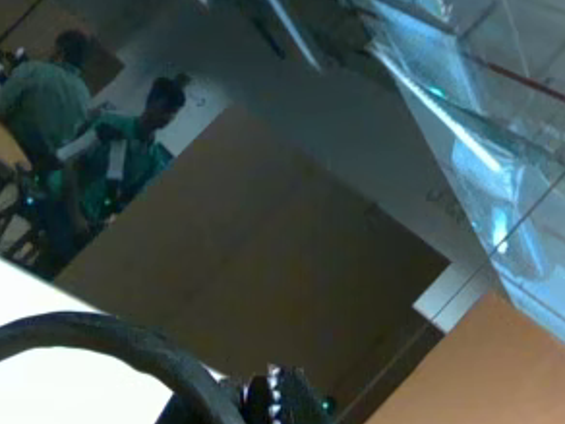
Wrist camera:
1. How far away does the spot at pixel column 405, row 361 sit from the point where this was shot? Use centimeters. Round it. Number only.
120
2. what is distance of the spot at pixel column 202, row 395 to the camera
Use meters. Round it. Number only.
0.08
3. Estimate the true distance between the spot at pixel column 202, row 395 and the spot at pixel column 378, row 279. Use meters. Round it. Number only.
1.24
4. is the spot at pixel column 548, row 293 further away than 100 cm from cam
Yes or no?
Yes.
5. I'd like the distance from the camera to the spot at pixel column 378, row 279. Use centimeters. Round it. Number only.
130
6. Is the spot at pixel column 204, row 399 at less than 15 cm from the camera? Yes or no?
Yes.
